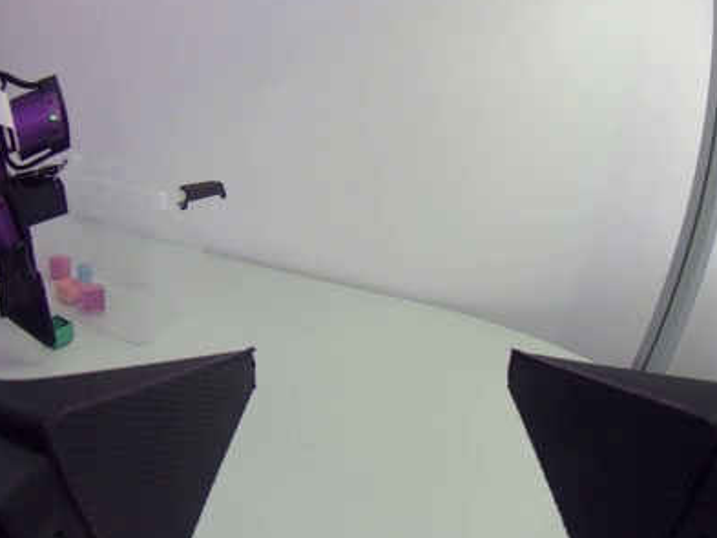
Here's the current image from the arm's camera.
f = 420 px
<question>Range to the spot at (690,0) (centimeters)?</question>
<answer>60.9</answer>
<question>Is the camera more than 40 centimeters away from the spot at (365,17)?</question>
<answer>yep</answer>
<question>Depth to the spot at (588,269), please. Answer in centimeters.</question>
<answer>80.5</answer>
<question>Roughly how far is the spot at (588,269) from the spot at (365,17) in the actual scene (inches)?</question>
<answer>27.5</answer>
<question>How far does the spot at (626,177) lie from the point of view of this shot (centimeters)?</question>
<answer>74.8</answer>
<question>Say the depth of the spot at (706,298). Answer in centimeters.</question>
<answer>84.7</answer>
